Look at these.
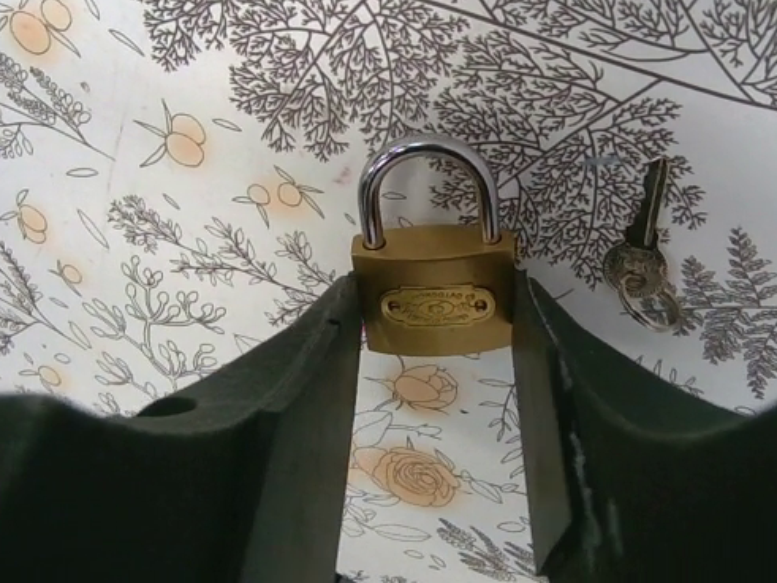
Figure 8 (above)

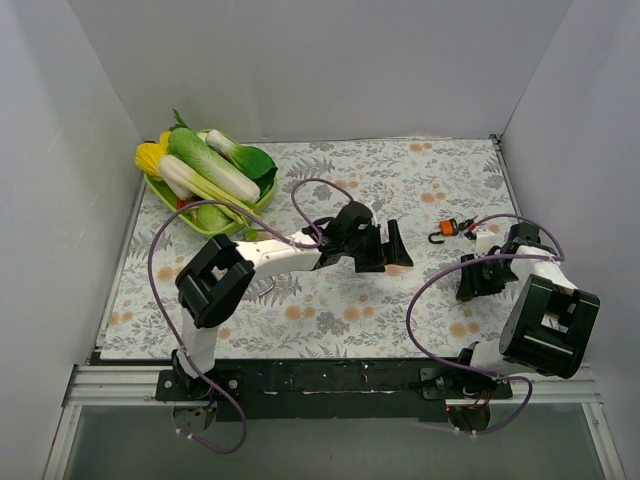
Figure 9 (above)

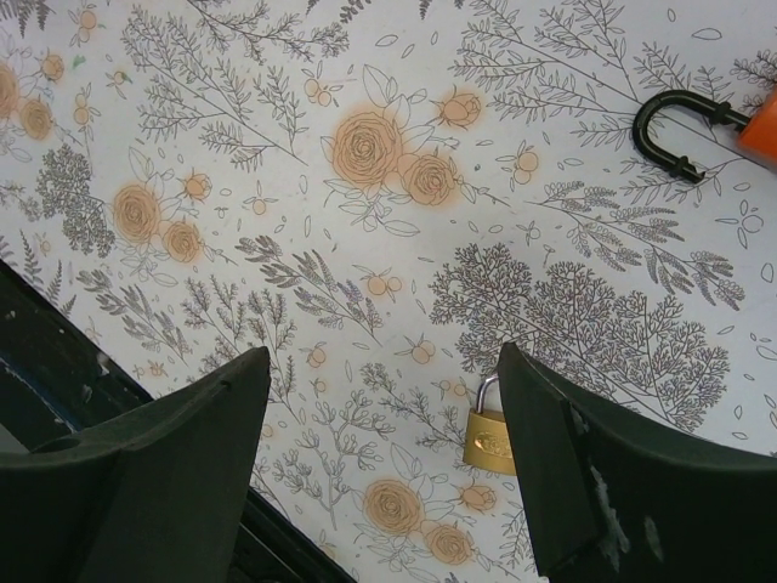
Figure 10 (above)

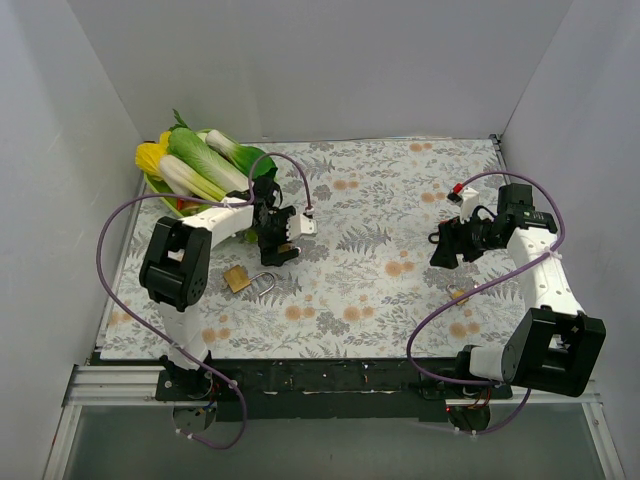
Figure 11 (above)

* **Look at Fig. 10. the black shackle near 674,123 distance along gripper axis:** 4.9 in
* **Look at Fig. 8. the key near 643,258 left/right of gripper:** Right
